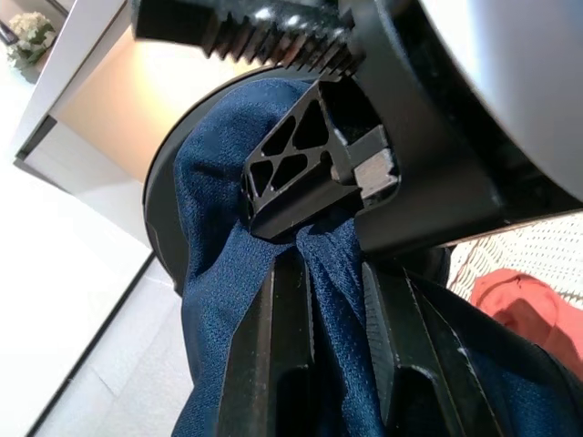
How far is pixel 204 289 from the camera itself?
11.0cm

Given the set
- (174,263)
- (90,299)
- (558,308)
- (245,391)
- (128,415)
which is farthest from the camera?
(90,299)

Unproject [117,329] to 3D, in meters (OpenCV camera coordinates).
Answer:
(-0.753, 0.467, 1.531)

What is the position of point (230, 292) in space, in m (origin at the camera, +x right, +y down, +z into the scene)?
(-0.017, 0.021, 0.104)

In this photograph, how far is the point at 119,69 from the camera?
54.0 centimetres

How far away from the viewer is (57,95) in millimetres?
671

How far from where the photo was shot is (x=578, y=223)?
39.7 cm

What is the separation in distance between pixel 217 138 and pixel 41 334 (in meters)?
1.746

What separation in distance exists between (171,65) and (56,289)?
1.391 metres

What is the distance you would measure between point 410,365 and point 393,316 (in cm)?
1.3

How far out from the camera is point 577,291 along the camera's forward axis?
1.124 ft

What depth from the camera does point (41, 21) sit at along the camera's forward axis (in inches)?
51.74

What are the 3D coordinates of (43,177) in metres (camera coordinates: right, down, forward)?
(-0.998, -0.178, 1.416)

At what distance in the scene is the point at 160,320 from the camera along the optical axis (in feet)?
4.492

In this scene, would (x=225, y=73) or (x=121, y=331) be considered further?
(x=121, y=331)

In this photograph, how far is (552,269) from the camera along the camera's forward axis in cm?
37.3

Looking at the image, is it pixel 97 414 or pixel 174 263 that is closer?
pixel 174 263

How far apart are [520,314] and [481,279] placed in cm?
5.5

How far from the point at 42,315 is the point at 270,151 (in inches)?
68.57

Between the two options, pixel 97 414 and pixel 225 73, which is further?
pixel 97 414

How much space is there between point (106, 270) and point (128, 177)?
2.643 ft

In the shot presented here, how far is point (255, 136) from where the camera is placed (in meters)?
0.113

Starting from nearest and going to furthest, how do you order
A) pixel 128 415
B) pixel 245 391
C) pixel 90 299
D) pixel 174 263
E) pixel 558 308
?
pixel 245 391
pixel 558 308
pixel 174 263
pixel 128 415
pixel 90 299
